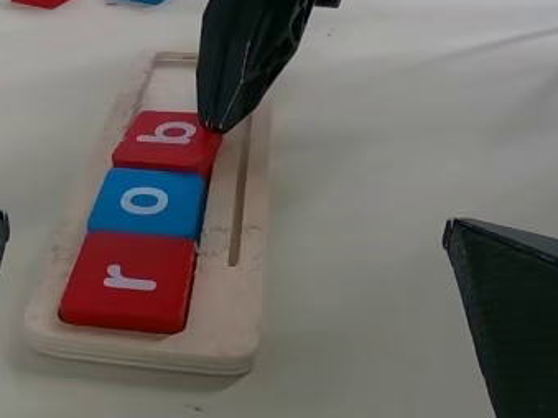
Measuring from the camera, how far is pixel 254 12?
0.737 ft

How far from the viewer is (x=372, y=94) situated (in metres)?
0.288

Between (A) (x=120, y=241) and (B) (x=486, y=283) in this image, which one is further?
(A) (x=120, y=241)

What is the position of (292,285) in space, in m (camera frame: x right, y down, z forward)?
(0.004, 0.023, 0.198)

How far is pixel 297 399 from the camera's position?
0.544 ft

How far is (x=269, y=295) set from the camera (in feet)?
0.638

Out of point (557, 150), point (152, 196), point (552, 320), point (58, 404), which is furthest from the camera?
point (557, 150)

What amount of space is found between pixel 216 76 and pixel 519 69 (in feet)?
0.553

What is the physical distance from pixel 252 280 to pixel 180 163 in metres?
0.054

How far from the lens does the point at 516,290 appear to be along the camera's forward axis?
0.088m

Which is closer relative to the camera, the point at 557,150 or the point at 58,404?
the point at 58,404

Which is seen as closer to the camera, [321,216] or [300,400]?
[300,400]

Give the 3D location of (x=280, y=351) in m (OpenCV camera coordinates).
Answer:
(0.000, 0.039, 0.178)

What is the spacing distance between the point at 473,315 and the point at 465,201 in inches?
5.42

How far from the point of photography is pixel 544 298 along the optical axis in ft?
0.268

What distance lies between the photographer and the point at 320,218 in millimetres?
221

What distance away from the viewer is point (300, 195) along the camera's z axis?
0.751 ft

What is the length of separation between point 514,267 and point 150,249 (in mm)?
120

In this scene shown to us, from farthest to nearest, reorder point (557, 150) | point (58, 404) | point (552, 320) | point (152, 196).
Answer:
1. point (557, 150)
2. point (152, 196)
3. point (58, 404)
4. point (552, 320)

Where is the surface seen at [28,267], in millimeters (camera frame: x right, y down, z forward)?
(-77, 18, 191)

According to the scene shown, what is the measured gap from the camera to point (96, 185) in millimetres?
217

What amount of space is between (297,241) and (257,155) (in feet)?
0.139

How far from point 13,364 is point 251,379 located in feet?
0.208
